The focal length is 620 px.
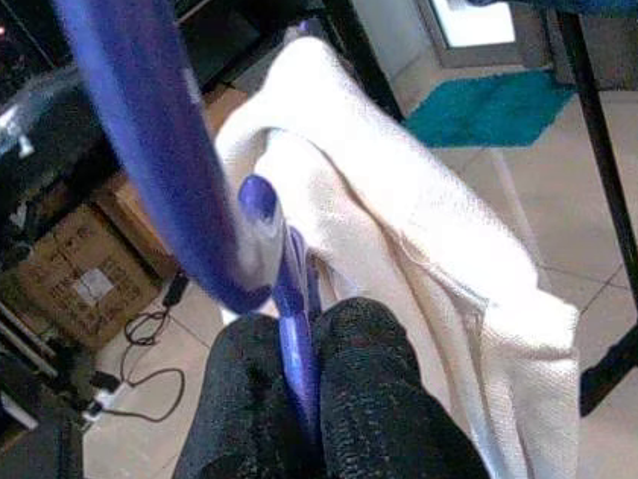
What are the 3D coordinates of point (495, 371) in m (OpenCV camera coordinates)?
(0.041, 0.031, 0.144)

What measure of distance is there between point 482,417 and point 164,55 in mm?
126

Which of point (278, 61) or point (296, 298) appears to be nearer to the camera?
point (296, 298)

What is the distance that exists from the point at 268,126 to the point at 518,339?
7.4cm

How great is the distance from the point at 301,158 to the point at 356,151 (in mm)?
12

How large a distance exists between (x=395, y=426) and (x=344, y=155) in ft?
0.28

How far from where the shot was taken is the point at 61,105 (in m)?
0.19

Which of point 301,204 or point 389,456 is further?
point 301,204

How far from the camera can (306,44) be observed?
14.9 cm

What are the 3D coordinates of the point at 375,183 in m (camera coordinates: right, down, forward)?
(0.013, -0.013, 0.142)

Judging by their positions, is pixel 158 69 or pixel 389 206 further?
pixel 389 206

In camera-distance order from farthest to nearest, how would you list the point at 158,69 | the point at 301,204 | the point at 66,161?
the point at 66,161
the point at 301,204
the point at 158,69

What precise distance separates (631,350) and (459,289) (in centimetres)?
109.7

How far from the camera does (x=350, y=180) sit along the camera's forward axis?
5.60 inches

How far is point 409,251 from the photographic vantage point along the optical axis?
0.476 ft

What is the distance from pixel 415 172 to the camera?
14.3 cm

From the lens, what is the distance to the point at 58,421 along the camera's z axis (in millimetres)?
1118

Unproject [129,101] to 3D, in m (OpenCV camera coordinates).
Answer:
(-0.017, -0.012, 0.054)

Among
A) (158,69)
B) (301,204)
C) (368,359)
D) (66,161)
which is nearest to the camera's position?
(158,69)

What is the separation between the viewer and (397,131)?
5.65 inches

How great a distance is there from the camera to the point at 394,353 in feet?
0.25

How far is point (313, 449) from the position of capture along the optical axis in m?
0.07
